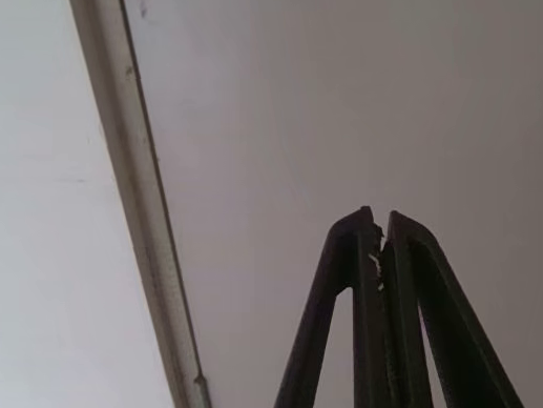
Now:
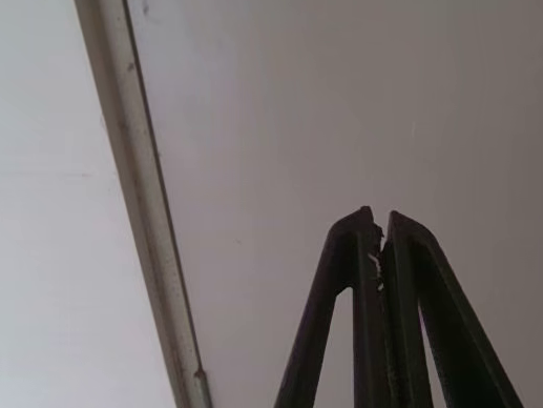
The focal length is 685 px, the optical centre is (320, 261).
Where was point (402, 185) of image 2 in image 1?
[401, 189]
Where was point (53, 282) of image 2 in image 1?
[50, 288]
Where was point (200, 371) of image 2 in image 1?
[199, 377]
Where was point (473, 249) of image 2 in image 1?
[477, 256]
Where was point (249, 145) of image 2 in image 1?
[249, 150]
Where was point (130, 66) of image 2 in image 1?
[128, 70]
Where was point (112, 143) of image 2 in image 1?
[110, 148]
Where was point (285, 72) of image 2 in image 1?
[286, 75]
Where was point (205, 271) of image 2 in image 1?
[205, 277]
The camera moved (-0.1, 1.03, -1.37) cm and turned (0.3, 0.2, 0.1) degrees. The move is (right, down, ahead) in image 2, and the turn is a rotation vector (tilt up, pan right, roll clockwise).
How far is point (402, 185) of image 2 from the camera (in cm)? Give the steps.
In image 1: (401, 189)
Lens distortion: small
Corrected for the turn = (401, 189) rotated by (-0.3, -0.2, -0.1) degrees = (398, 193)
Parallax in y = 193 − 185 = 8 px, too small to triangulate
Estimated depth ≈ 69.7 cm
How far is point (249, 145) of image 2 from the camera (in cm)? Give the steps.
In image 1: (249, 150)
Lens distortion: small
Corrected for the turn = (249, 150) rotated by (-0.3, -0.2, -0.1) degrees = (246, 154)
Parallax in y = 154 − 145 = 9 px, too small to triangulate
Estimated depth ≈ 68.2 cm
